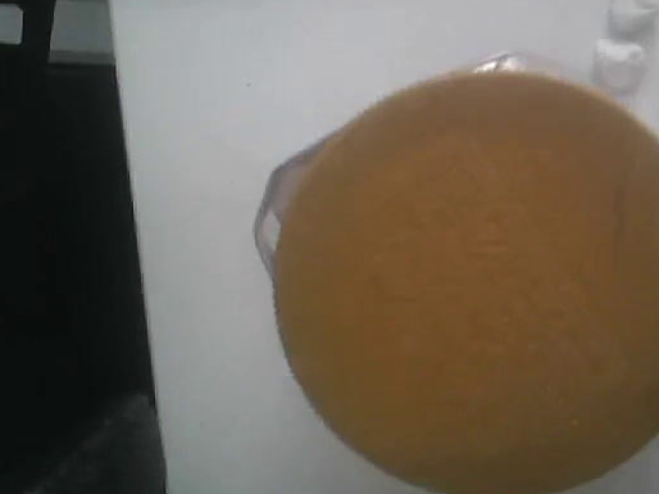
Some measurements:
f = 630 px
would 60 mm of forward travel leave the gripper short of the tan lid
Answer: No
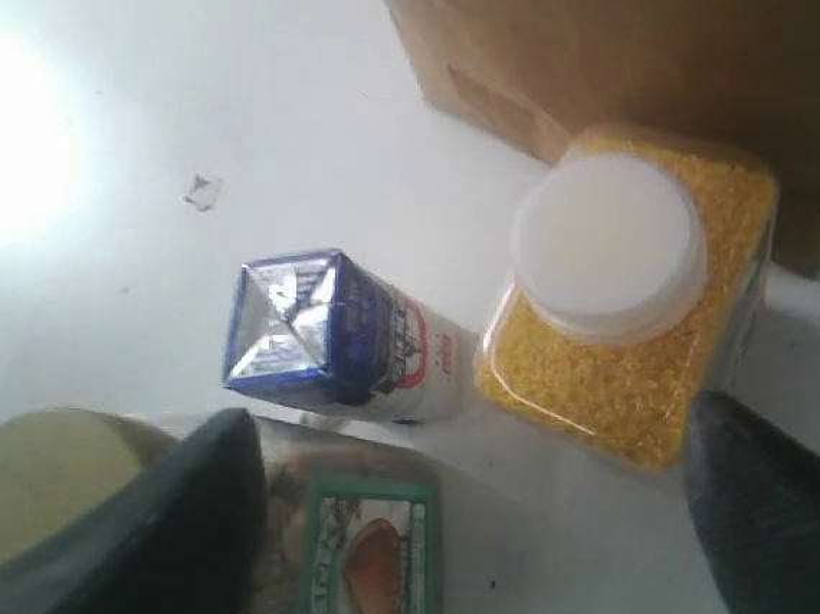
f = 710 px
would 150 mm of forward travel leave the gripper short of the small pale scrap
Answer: Yes
